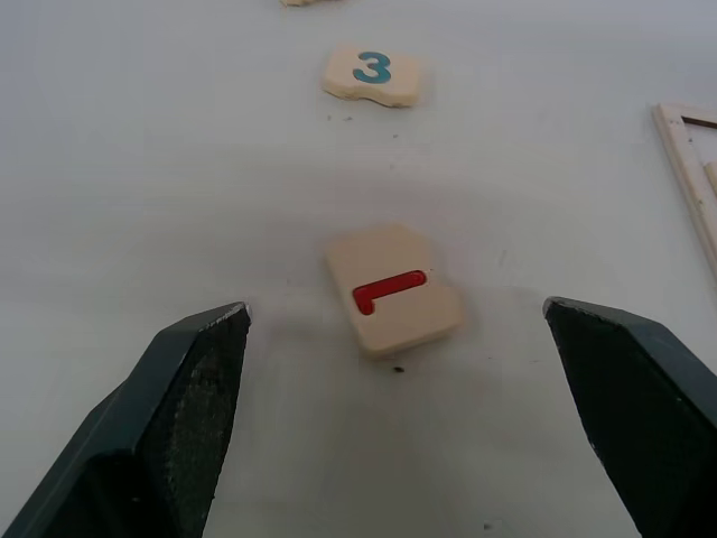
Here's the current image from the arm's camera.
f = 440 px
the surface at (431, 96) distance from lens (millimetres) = 165
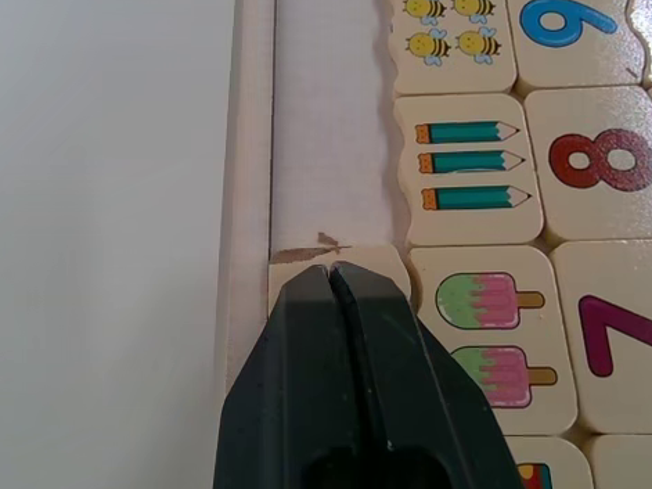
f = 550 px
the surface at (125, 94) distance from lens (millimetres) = 129
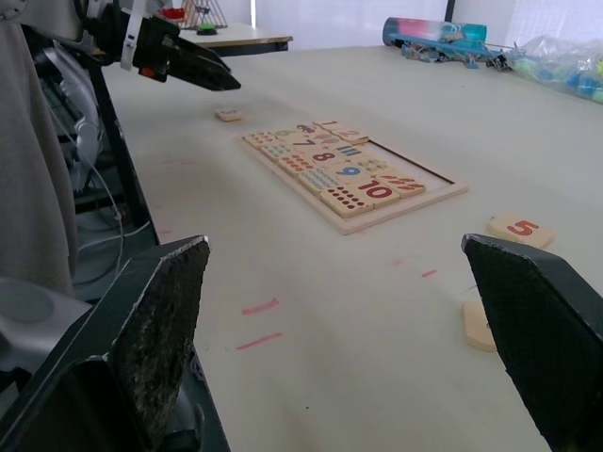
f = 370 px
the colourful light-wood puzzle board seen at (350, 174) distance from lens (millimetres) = 315
